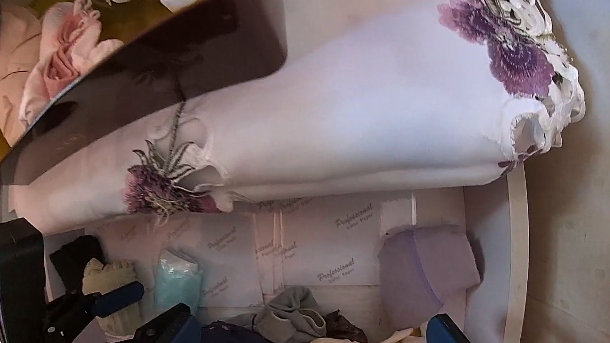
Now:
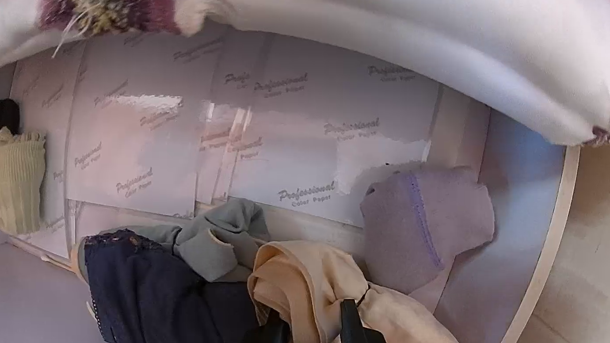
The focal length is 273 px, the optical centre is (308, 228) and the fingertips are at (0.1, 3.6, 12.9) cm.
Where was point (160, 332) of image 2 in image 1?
out of view
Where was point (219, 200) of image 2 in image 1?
[278, 290]
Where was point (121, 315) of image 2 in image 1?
out of view
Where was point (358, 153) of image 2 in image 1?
[364, 233]
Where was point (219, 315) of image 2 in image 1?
out of view
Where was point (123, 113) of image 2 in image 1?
[194, 241]
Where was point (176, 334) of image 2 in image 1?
out of view
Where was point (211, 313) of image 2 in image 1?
out of view
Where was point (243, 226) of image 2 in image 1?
[295, 306]
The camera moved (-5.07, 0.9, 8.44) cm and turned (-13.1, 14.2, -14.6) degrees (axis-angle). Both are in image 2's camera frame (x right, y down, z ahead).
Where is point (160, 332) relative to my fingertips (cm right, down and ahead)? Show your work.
In image 1: out of view, so can't triangulate
Estimated depth: about 14.2 cm
Right of the camera: about -9.2 cm
Down from the camera: about 6.5 cm
From the fingertips = (right, down, depth) - fingertips = (-9.2, 6.5, 14.2) - (0.1, 3.6, 12.9) = (-9.3, 2.9, 1.3) cm
If I closed now, would that point be between the fingertips? no
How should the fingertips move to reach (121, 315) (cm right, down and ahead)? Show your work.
In image 1: out of view, so can't triangulate
Estimated depth: about 13.4 cm
Right of the camera: about -11.7 cm
Down from the camera: about 5.5 cm
From the fingertips = (right, down, depth) - fingertips = (-11.7, 5.5, 13.4) - (0.1, 3.6, 12.9) = (-11.8, 1.9, 0.5) cm
If I closed now, would that point be between the fingertips? no
